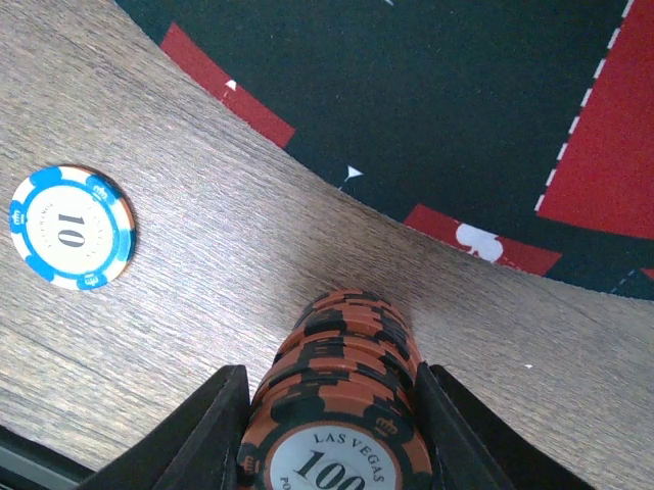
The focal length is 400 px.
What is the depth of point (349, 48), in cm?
10.7
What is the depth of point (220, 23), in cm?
10.8
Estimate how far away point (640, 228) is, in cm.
11.4
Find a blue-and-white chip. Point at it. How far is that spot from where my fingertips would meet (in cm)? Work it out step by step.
Where the fingertips would meet: pixel (331, 388), depth: about 9.5 cm
Blue-and-white chip: pixel (72, 222), depth: about 12.4 cm
Forward = object depth - fingertip depth = 12.4 - 9.5 = 2.9 cm
Right of the fingertips: about -8.1 cm
Down from the fingertips: about -4.2 cm
Straight-line distance = sqrt(forward^2 + right^2 + down^2) = sqrt(2.9^2 + (-8.1)^2 + (-4.2)^2) = 9.6 cm
